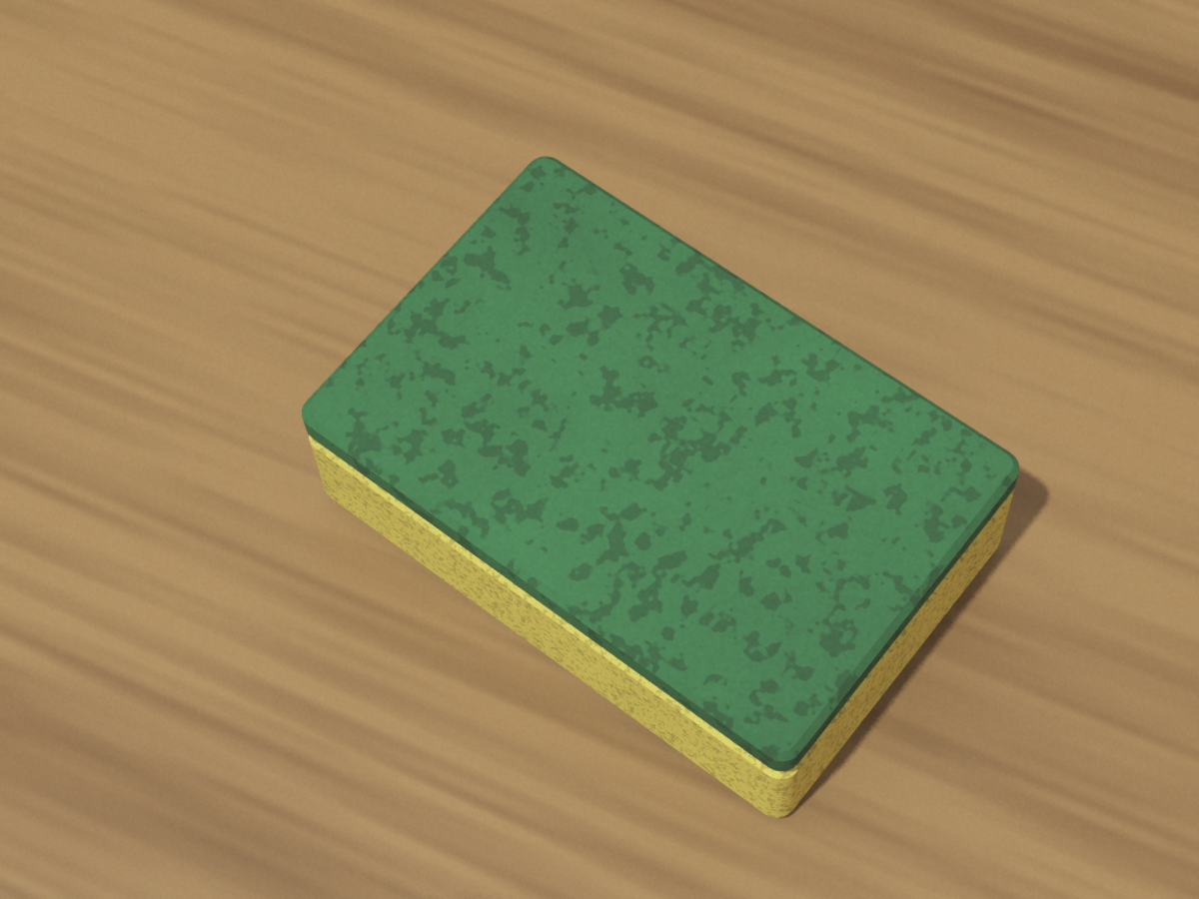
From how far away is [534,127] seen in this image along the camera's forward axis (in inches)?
15.24

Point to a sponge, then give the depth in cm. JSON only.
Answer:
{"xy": [661, 479], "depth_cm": 32.8}

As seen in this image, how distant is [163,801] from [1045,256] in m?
0.157

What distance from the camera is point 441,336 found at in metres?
0.340

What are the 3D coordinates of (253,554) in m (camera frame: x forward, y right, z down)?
(0.354, -0.051, 0.016)

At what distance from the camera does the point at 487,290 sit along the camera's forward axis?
0.343m

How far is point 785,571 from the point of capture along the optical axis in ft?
1.055

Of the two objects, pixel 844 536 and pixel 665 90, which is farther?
pixel 665 90

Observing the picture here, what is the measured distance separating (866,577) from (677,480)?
0.029 m

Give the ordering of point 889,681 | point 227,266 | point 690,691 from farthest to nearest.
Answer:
point 227,266
point 889,681
point 690,691

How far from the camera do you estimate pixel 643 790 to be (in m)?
0.336

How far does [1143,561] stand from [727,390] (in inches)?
2.66

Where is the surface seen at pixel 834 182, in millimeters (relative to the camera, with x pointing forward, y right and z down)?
(380, 37, -42)

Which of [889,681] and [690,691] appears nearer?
[690,691]

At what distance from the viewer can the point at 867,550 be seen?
0.323 metres

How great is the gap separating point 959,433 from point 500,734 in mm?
77

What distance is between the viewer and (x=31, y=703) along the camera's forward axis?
0.345m

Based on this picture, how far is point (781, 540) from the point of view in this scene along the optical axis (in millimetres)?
324
